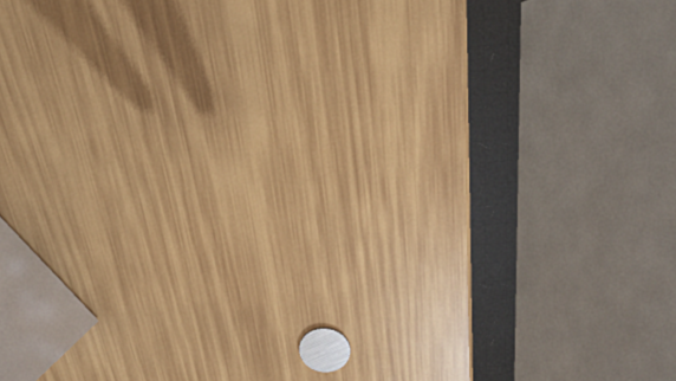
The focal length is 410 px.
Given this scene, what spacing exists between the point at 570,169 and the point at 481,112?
0.251 metres

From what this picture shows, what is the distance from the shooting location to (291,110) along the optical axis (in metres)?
0.169

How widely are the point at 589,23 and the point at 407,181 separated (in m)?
0.551

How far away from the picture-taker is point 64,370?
212 mm

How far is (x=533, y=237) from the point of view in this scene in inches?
32.65

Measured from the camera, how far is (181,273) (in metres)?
0.193

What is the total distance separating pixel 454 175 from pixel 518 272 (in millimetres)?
872

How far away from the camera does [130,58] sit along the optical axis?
6.58 inches

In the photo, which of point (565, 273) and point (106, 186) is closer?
point (106, 186)

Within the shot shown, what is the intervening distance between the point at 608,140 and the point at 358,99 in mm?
514

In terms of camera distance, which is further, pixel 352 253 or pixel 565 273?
pixel 565 273

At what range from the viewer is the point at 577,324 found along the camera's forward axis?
671 millimetres

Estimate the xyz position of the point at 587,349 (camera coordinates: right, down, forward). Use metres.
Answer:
(0.396, 0.252, 0.642)

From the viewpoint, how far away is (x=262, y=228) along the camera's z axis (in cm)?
18.5

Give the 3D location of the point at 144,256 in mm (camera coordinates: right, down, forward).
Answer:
(-88, 30, 192)

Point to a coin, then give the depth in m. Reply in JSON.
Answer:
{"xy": [324, 349], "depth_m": 0.198}

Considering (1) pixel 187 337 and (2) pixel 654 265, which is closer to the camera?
(1) pixel 187 337

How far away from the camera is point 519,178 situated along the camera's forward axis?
88.2cm
